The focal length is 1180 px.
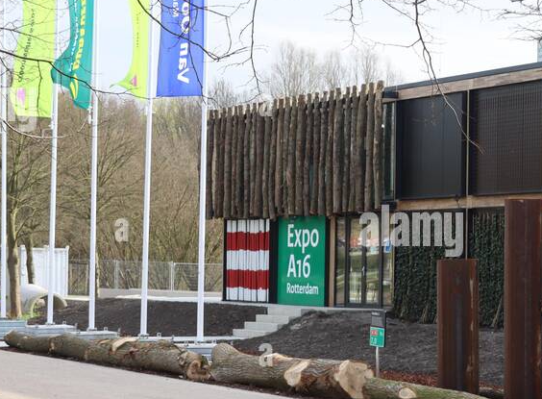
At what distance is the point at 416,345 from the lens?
85.4 feet

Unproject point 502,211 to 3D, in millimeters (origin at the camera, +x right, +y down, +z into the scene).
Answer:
(5284, 248, 26648)

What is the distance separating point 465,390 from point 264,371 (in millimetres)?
3457

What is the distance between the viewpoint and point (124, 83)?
24.4 metres

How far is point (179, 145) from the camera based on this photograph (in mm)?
63325

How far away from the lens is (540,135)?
2601 centimetres

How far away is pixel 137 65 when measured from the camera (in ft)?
81.7

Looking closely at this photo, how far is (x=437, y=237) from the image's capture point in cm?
2878

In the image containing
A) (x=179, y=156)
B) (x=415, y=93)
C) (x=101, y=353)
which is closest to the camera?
(x=101, y=353)

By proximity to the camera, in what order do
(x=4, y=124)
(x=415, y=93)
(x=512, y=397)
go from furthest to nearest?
(x=415, y=93) > (x=512, y=397) > (x=4, y=124)

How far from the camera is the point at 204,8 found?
6.87m

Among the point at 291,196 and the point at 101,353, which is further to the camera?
the point at 291,196

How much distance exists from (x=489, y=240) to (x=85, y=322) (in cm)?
1585

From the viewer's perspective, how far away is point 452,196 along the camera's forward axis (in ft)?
93.1

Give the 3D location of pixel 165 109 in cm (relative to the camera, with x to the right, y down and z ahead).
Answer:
(-517, -446, 6004)

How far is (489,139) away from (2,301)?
768 inches

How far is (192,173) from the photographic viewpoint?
59.4 metres

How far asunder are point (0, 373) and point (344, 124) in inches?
519

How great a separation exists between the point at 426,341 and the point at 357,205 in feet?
19.5

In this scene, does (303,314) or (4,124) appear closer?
(4,124)

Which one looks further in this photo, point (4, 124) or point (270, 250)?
point (270, 250)

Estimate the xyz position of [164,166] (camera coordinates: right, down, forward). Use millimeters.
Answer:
(-5016, -1532, 57469)

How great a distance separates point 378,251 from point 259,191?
226 inches
